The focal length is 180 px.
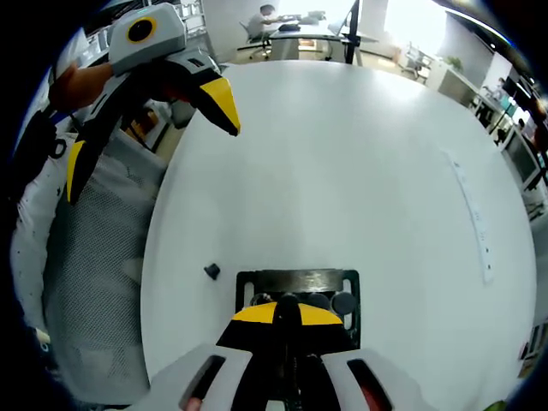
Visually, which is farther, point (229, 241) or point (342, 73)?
point (342, 73)

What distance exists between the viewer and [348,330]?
0.169 metres

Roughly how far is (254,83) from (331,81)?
8.09 inches

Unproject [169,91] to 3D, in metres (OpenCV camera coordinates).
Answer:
(-0.107, -0.119, 0.113)

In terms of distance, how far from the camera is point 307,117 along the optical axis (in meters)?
0.304

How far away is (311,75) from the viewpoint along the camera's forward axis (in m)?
0.390

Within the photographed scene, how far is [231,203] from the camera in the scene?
23.8 cm

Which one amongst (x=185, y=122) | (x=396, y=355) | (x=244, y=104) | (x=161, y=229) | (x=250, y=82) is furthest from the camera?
(x=185, y=122)

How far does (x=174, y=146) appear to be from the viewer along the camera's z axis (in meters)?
1.323

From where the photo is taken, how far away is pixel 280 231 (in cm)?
22.0

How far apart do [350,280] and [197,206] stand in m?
0.223

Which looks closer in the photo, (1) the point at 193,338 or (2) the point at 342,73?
(1) the point at 193,338

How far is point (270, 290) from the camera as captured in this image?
0.497 feet

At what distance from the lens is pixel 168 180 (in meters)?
0.264

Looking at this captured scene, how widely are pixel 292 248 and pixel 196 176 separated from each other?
18.7 centimetres

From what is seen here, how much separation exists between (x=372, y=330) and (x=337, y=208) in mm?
161

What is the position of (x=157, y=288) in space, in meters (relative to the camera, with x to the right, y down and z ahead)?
(-0.175, 0.097, 0.194)

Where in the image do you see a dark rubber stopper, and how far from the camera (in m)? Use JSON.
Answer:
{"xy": [287, 302], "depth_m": 0.120}
